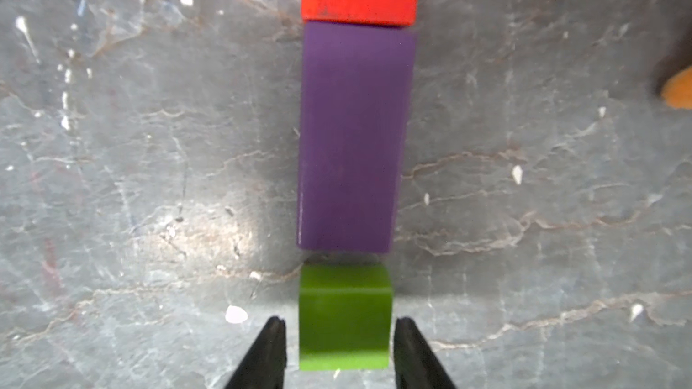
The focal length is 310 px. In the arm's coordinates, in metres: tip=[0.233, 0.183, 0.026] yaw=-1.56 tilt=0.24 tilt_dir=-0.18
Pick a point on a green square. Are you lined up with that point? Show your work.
Green square: at (342, 308)
Going straight down, the gripper lands at: (348, 327)
Offset right in the picture ~ -0.002 m
Offset up in the picture ~ 0.007 m
Picture right, in the arm's axes = (cos(yaw), sin(yaw)) = (cos(-1.56), sin(-1.56)) = (0.011, -1.000)
Picture up, in the arm's axes = (-sin(yaw), cos(yaw)) = (1.000, 0.011)
Move = offset right * picture right + offset up * picture up = -0.002 * (0.011, -1.000) + 0.007 * (1.000, 0.011) = (0.007, 0.002) m
Goal = tip + move = (0.233, 0.183) + (0.007, 0.002) = (0.240, 0.185) m
Length of the move = sqrt(0.007**2 + 0.002**2) = 0.007 m
Lined up (within 0.02 m)? 0.007 < 0.02, so yes
